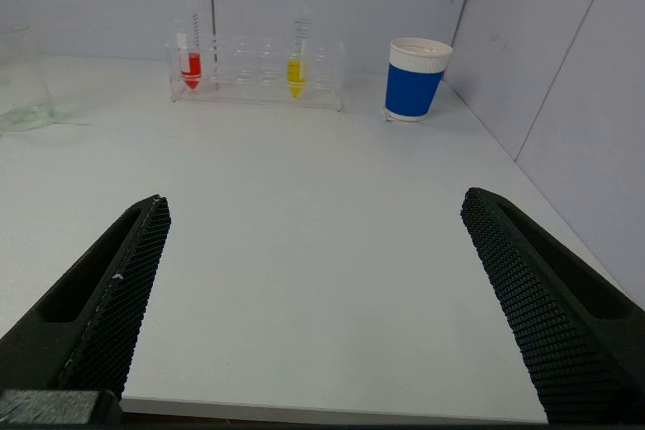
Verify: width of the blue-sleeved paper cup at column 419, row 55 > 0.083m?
no

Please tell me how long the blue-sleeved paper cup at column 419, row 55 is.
around 0.110m

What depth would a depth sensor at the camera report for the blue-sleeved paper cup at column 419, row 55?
around 0.459m

